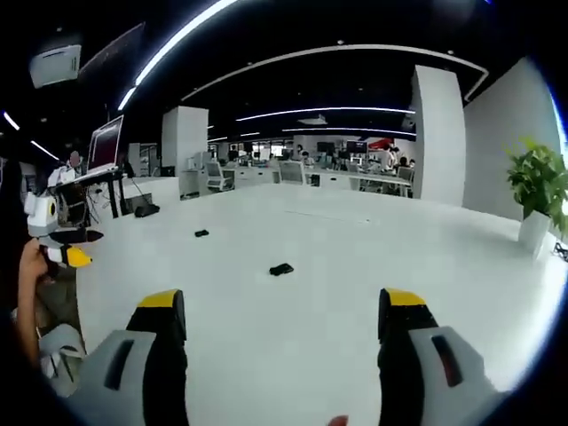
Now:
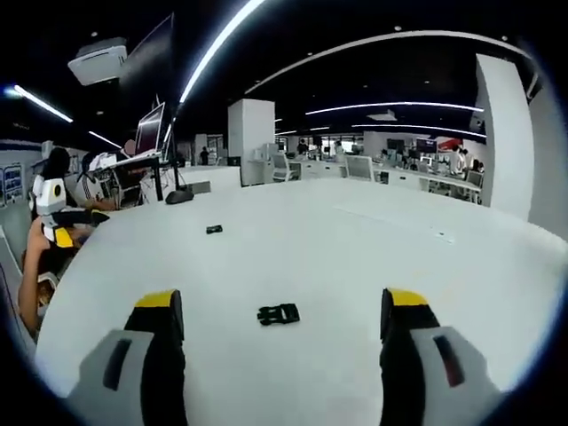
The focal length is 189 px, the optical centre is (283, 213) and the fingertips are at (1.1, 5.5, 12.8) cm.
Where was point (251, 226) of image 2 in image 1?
[227, 230]
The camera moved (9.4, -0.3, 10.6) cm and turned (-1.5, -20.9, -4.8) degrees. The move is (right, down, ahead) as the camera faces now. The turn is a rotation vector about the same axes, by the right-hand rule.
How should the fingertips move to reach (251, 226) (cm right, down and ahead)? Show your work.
Match in image 1: (227, 230)
Lens distortion: small
With the camera's turn undone = (227, 230) rotated by (1.5, 20.9, 4.8) degrees = (297, 223)
Disparity in x = 297 - 251 = 46 px
Pixels from centre = 297 - 283 = 14 px
Depth = (focal length * move right - pixels from centre * move ahead) / disparity = (189 * 9.4 - 14 * 10.6) / 46 = (1776.6 - 148.4) / 46 = 1628.2 / 46 = 35.4 cm
Right of the camera ≈ -6.0 cm
Down from the camera ≈ 2.6 cm
From the fingertips = (right, down, depth) - fingertips = (-6.0, 2.6, 35.4) - (1.1, 5.5, 12.8) = (-7.1, -2.9, 22.6) cm
Is that point where the fingertips would close? no
